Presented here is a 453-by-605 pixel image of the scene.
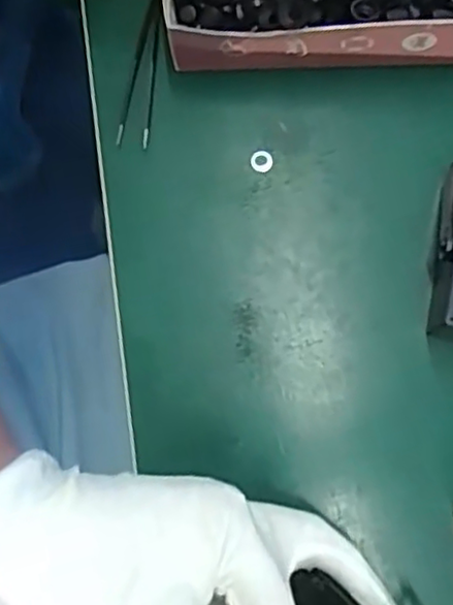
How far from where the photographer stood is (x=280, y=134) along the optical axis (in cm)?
36.6

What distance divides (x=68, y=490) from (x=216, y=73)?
23.8 cm

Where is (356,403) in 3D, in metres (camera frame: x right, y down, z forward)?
(0.065, 0.050, 0.343)

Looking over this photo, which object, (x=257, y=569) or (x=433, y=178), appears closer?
(x=257, y=569)

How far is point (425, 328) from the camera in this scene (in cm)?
34.5

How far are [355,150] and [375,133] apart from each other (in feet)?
0.049

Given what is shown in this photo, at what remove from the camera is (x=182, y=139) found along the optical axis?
1.208 feet

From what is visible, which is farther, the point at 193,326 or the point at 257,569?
the point at 193,326

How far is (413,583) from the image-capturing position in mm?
333

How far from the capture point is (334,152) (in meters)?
0.362

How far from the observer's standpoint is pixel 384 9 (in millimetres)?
328

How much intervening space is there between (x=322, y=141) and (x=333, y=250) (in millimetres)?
61

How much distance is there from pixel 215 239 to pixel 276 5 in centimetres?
12.5

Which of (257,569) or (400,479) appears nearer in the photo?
(257,569)

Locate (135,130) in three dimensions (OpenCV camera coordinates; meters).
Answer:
(-0.050, -0.094, 0.367)

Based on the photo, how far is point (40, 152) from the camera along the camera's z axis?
1.161 metres

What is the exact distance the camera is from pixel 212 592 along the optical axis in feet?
0.791

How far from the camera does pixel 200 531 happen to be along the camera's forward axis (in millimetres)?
246

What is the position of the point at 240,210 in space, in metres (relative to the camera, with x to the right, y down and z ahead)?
(0.008, -0.050, 0.360)

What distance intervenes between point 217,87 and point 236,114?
21 mm

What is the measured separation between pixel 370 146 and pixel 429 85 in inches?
1.95
